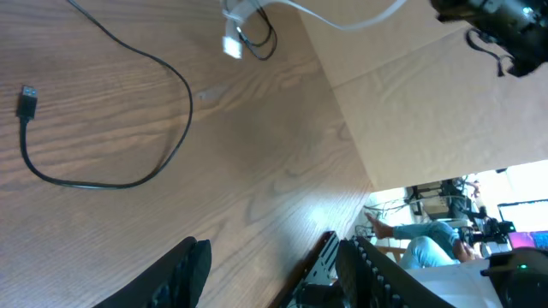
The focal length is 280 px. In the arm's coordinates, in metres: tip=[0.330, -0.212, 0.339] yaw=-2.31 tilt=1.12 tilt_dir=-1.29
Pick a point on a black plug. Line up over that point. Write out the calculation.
Black plug: at (29, 93)
Going straight down, the gripper lands at: (51, 267)
Gap right in the picture ≈ -0.077 m
Gap up in the picture ≈ 0.195 m
Picture right, in the arm's axes = (cos(yaw), sin(yaw)) = (cos(-2.31), sin(-2.31)) = (-0.674, -0.739)
Picture up, in the arm's axes = (-sin(yaw), cos(yaw)) = (0.739, -0.674)
Move = gap right × picture right + gap up × picture up = -0.077 × (-0.674, -0.739) + 0.195 × (0.739, -0.674) = (0.196, -0.075) m
New position = tip + move = (0.330, -0.212) + (0.196, -0.075) = (0.526, -0.287) m
Distance to move = √(0.196² + (-0.075)²) = 0.210 m
Already lined up (within 0.02 m)? 0.210 ≥ 0.02, so no
